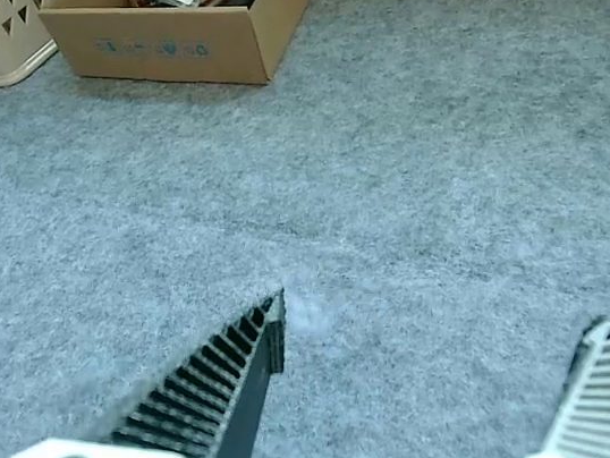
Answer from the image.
- Verify: the point at <287, 68> has smaller depth from the camera than the point at <293, 152>. Yes or no?
- no
- Seen from the camera, which is farther off, the point at <569, 149> or the point at <166, 103>?
- the point at <166, 103>
- Can you tell me which is farther away, the point at <261, 180> or the point at <183, 305>?
- the point at <261, 180>
- Camera-to-point at <375, 66> range?
- approx. 36.2 cm
- Length of the straight line joining the point at <375, 66> and the point at <166, 103>?
- approx. 16.0 cm
